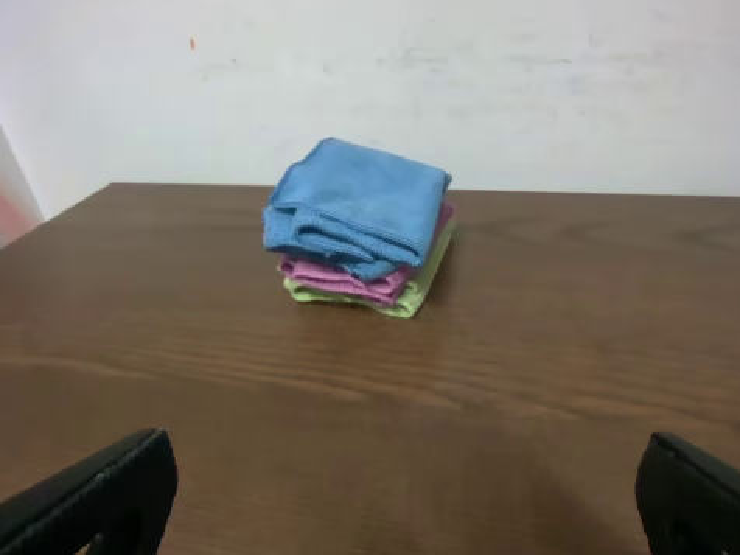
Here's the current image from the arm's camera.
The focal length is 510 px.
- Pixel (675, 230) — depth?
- It's 48.8 cm away.
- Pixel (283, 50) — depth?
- It's 63.2 cm away.
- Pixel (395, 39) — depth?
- It's 59.2 cm away.
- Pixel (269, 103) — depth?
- It's 67.1 cm away.
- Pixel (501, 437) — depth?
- It's 29.7 cm away.
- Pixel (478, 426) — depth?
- It's 30.6 cm away.
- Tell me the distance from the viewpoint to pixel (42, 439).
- It's roughly 33.2 cm from the lens.
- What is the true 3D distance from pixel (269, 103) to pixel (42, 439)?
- They're about 48.1 cm apart.
